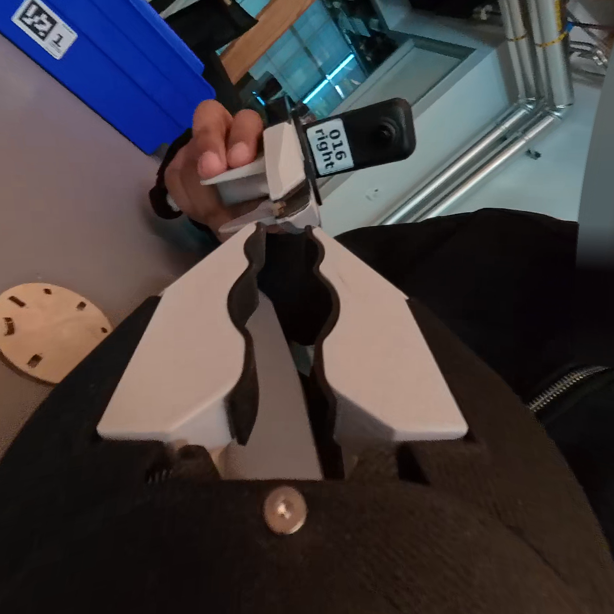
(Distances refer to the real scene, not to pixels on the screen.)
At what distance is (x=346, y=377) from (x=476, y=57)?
3582mm

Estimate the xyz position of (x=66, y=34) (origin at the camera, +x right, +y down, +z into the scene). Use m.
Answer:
(-0.212, -0.241, 0.280)

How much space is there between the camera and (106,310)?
0.19m

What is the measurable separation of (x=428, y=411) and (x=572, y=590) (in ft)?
0.09

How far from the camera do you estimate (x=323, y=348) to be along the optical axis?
8.3 centimetres

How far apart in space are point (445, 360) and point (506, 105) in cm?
376.4

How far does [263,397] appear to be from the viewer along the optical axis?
0.27 metres

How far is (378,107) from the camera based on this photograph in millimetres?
251

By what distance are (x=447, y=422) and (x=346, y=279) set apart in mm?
46

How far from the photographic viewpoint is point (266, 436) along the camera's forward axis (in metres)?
0.24

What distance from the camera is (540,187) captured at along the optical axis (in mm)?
2667

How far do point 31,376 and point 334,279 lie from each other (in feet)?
0.39

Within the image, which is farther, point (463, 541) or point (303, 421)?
point (303, 421)

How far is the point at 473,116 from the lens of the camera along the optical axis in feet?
9.63

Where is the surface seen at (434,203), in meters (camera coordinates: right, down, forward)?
(1.084, -0.906, 3.038)

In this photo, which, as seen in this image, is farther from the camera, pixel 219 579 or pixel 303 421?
pixel 303 421

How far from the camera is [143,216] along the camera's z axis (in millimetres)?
281

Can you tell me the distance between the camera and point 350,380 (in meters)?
0.08

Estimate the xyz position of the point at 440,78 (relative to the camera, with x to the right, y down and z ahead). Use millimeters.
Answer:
(1176, -2033, 3004)

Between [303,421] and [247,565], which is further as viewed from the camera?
[303,421]

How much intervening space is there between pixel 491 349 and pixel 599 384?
6.4 cm
